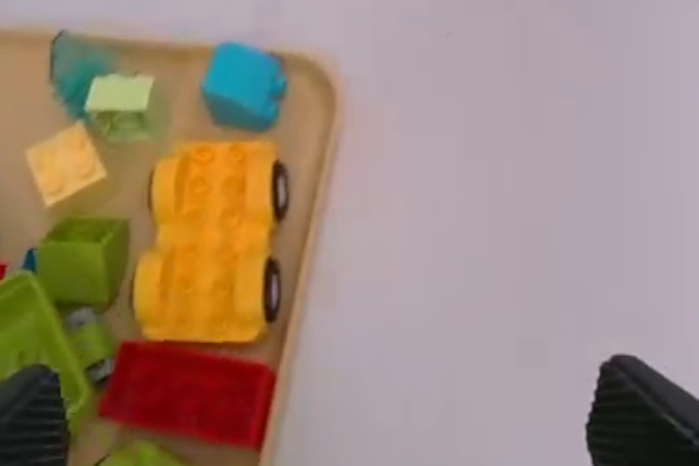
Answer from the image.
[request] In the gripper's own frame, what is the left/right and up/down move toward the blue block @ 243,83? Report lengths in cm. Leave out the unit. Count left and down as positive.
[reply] (4.2, 5.9)
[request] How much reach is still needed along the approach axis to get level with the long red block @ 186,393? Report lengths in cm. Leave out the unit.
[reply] 14.2
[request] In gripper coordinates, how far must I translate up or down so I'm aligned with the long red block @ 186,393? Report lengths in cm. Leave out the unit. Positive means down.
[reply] 14.4
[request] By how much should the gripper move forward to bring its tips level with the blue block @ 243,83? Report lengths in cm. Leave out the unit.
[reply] 26.2
